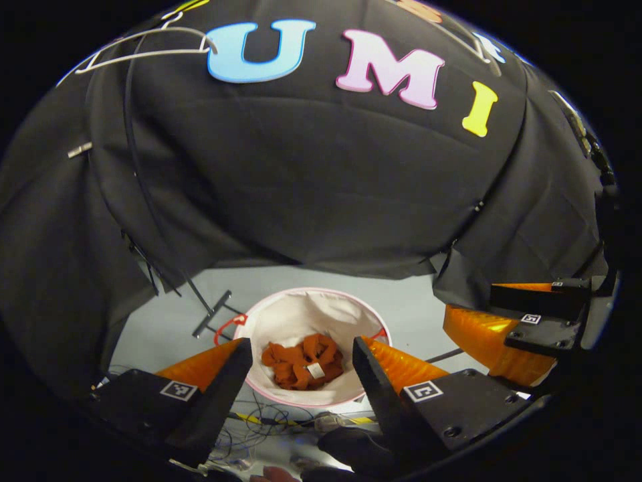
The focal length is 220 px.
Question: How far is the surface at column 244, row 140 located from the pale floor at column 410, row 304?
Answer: Roughly 1197 mm in a straight line.

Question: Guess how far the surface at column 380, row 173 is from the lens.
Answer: About 713 mm from the camera.

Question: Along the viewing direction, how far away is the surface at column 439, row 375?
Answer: That's 79 mm.

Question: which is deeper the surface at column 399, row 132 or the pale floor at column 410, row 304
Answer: The pale floor at column 410, row 304 is the more distant one.

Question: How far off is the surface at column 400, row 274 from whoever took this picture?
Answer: I'd estimate 1205 mm.

